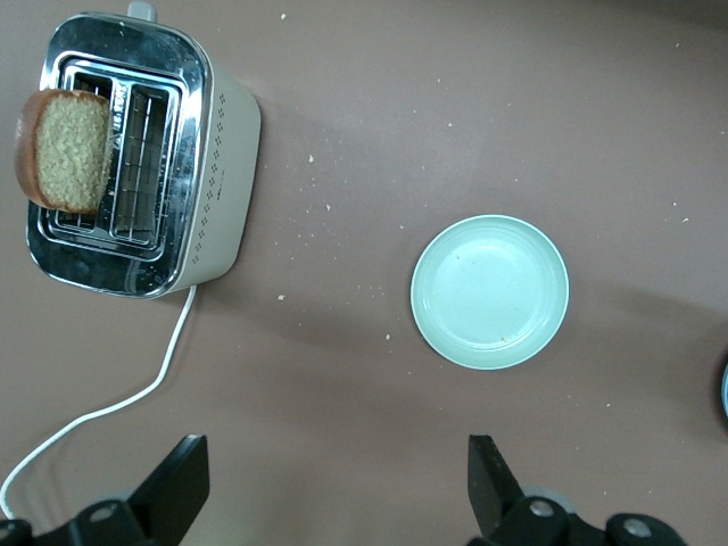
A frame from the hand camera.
the slice end-to-end length (inches)	4
true width of the pale mint-green plate (inches)	8
the toaster vs the pale mint-green plate farther	pale mint-green plate
